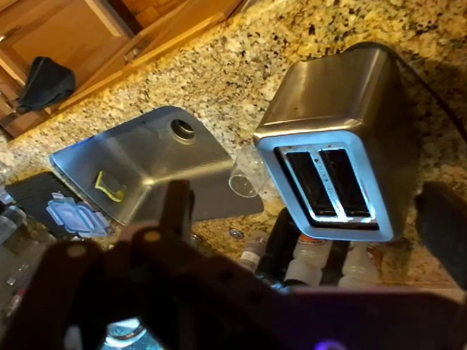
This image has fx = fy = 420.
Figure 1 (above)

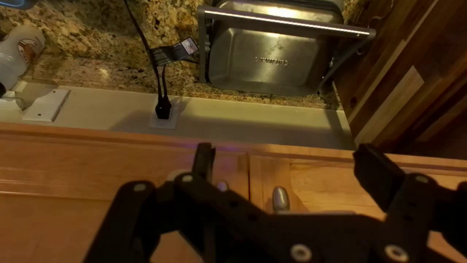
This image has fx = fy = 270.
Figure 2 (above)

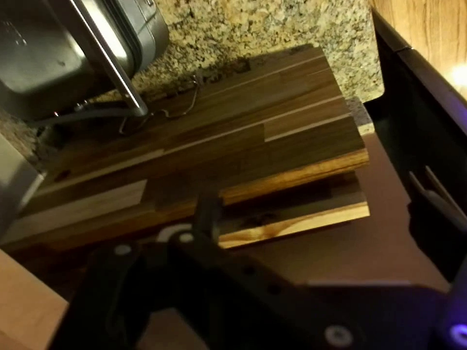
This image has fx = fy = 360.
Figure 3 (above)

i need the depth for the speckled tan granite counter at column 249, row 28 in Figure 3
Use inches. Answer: 24.0 inches, roughly.
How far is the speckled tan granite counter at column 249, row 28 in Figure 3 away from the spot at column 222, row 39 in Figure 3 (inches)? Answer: Straight line: 1.9 inches.
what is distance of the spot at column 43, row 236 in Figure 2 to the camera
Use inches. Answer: It's roughly 8.3 inches from the lens.
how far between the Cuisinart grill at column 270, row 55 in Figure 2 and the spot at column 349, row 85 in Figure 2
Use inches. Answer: Close to 9.4 inches.
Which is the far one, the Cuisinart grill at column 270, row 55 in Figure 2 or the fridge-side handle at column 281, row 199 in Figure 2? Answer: It would be the Cuisinart grill.
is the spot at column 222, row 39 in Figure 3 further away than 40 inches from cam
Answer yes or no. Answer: No
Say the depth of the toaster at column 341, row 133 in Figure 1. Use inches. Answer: Close to 21.9 inches.
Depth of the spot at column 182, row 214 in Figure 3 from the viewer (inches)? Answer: About 17.0 inches from the camera.
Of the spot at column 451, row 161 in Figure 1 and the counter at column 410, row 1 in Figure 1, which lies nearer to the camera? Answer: The counter at column 410, row 1 in Figure 1, by the look of it.
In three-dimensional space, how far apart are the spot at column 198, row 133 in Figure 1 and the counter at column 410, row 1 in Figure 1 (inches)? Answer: Just about 35.8 inches.
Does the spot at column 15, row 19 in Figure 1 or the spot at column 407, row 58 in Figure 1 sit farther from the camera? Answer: Farther: the spot at column 15, row 19 in Figure 1
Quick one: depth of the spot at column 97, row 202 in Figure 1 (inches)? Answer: I'd say 61.9 inches.
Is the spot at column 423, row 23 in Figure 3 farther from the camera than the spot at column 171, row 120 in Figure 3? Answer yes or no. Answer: Yes
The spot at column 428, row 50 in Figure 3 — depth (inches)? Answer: Depth: 58.7 inches.
